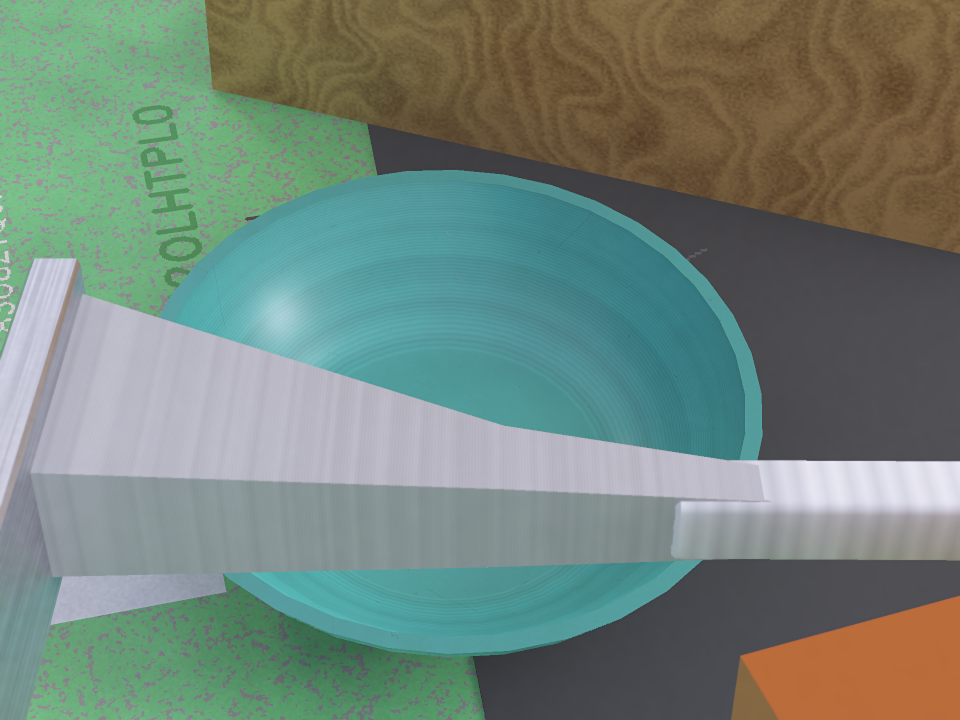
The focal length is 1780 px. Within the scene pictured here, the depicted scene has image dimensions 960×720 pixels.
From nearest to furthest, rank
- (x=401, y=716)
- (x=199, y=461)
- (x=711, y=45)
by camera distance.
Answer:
(x=199, y=461) → (x=401, y=716) → (x=711, y=45)

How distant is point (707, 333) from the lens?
33.0cm

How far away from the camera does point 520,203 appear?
0.348 metres

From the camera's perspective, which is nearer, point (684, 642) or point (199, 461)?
point (199, 461)

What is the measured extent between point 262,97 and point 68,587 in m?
0.134

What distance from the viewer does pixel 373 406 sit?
0.653ft

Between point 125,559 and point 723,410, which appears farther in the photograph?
point 723,410

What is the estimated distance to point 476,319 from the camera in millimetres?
353

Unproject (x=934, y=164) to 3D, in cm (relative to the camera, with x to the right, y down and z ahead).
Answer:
(9.4, -4.0, 36.6)

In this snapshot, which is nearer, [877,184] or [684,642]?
[684,642]

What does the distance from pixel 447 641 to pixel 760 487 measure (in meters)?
0.099

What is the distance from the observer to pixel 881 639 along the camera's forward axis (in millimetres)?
168

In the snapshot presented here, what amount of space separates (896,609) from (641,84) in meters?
0.121

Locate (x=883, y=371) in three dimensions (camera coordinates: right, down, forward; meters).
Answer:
(0.081, 0.002, 0.359)

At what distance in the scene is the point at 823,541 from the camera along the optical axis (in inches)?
7.61

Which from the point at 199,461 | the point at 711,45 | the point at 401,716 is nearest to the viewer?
the point at 199,461

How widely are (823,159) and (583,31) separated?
5.7 cm

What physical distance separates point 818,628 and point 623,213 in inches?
4.26

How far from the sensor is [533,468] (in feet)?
0.631

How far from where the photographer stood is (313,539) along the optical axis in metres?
0.195

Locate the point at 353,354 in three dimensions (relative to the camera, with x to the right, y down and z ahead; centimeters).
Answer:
(-2.5, -0.1, 34.7)

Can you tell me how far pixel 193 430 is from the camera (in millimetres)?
195

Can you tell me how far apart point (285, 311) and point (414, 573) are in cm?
6.0
